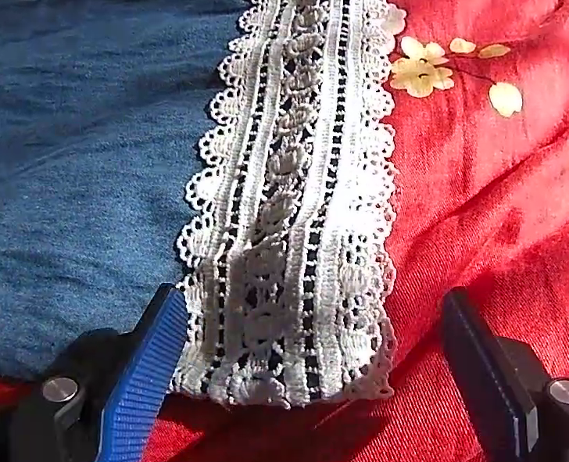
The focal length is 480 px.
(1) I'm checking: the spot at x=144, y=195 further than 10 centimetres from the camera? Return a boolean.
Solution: true
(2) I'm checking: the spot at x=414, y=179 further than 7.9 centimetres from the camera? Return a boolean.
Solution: true
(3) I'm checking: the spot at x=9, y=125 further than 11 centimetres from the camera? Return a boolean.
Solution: true
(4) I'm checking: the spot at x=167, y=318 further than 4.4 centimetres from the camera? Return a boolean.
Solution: true
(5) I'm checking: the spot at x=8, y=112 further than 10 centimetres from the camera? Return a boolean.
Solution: true
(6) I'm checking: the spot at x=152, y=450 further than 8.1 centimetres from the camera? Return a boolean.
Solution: true
